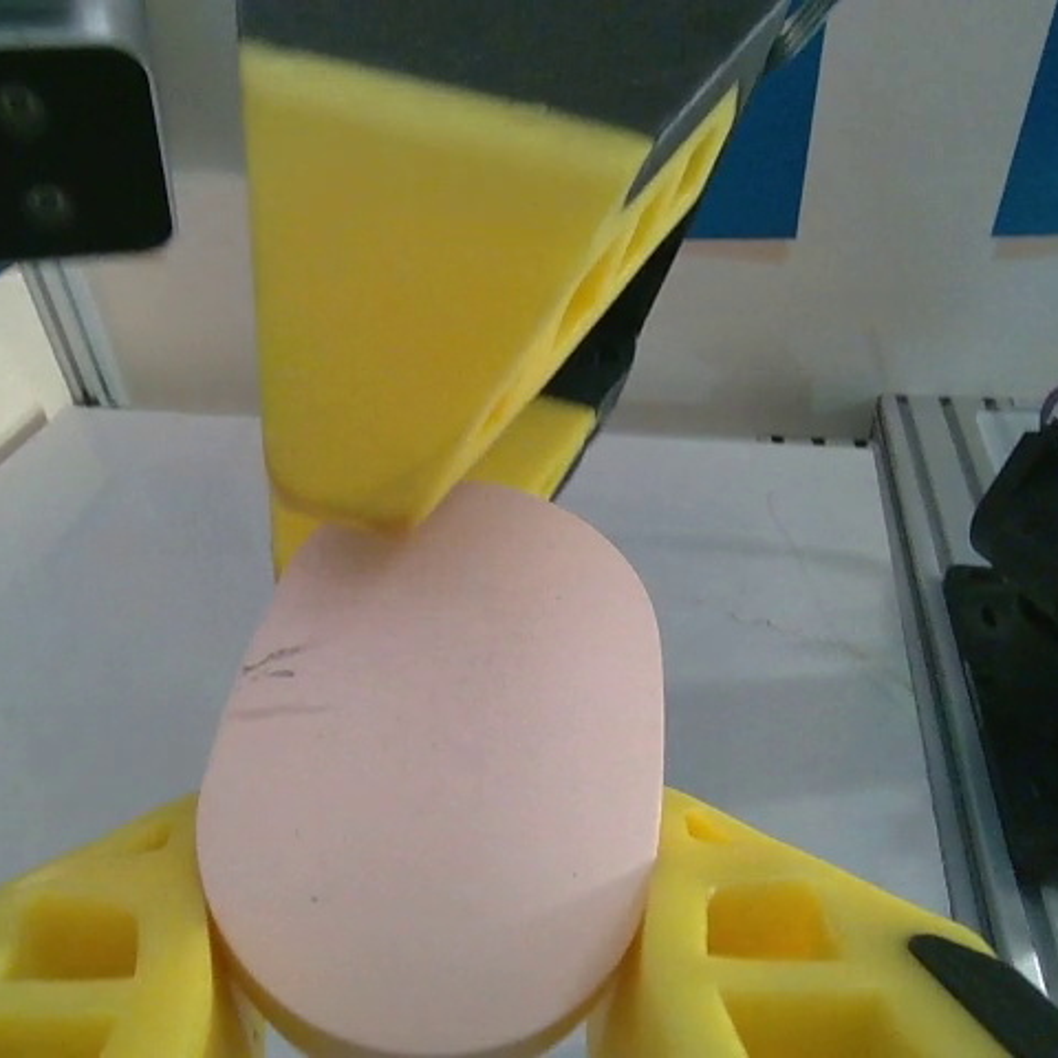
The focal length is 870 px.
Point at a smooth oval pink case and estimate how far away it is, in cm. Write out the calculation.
Position in the image: (437, 776)
Edges: (223, 721), (658, 818)
Span in the image = √((658 - 223)² + (818 - 721)²) = 446 px
Real span ≈ 3.9 cm
Distance from the camera = focal length · real span / span in the image = 870 · 3.9 / 446 = 7.6 cm
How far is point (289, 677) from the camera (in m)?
0.08
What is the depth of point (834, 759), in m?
0.42
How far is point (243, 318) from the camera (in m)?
0.81
